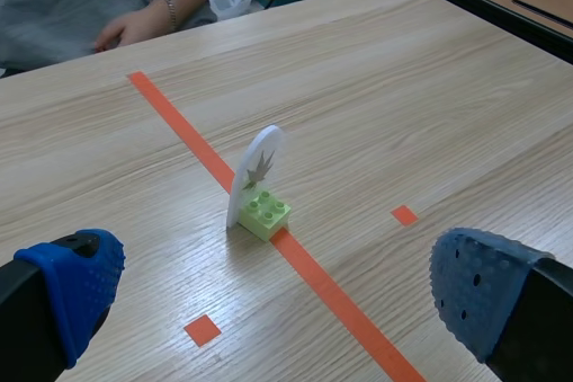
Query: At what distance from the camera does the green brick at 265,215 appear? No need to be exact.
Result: 37cm
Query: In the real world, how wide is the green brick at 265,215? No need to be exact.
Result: 4cm
